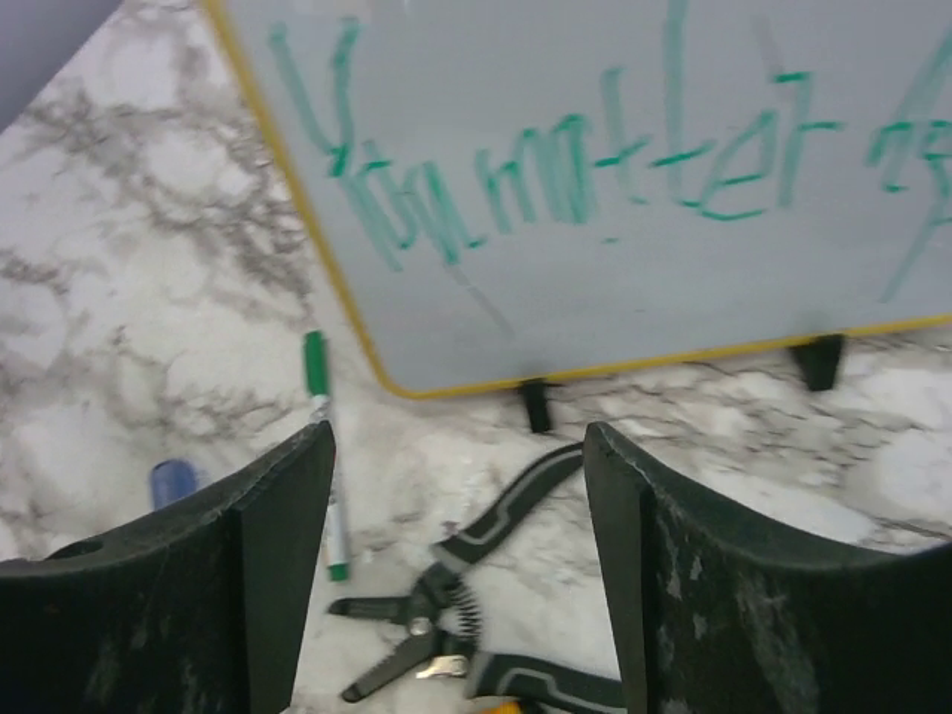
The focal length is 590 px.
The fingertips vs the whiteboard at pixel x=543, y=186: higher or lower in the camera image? The fingertips are lower in the camera image.
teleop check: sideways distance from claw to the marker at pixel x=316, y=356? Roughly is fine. Lining my fingers up with the marker at pixel x=316, y=356 takes a sideways move of 9 centimetres to the left.
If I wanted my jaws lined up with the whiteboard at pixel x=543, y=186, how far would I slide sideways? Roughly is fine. The sideways correction needed to align the end effector with the whiteboard at pixel x=543, y=186 is 3 centimetres to the right.
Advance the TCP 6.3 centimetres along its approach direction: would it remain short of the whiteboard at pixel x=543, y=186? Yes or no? yes
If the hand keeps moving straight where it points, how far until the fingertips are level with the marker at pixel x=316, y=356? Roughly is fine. The approach-axis offset between the TCP and the marker at pixel x=316, y=356 is 14 centimetres.
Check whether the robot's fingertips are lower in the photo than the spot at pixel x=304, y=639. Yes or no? No.
